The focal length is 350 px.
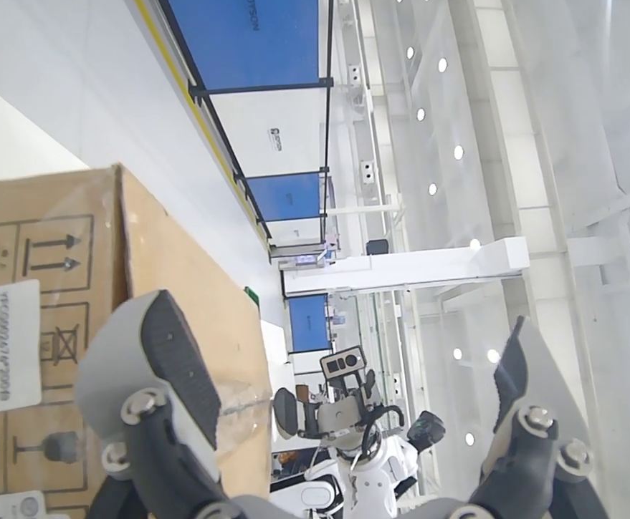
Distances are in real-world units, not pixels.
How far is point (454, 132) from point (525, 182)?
1.906 m

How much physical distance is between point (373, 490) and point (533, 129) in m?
6.144

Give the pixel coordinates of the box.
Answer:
(21, 324)

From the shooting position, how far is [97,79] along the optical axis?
1613 mm

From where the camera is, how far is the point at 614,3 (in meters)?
3.685

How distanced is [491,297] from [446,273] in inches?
40.53

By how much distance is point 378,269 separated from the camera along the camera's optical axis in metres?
6.200

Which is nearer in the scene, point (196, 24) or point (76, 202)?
point (76, 202)

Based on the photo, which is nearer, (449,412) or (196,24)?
(196,24)

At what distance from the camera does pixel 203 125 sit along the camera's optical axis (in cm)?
321.5

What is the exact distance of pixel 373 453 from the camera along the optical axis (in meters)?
0.439

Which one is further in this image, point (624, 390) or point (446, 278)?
point (446, 278)

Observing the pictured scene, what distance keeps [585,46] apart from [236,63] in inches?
175.82

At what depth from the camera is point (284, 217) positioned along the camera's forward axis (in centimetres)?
521.2

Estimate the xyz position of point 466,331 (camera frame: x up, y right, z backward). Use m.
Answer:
(-1.419, 3.014, -6.470)

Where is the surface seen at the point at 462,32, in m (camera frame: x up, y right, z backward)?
(4.006, 2.575, -6.146)

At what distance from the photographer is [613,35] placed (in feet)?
12.347

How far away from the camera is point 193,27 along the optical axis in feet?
7.856
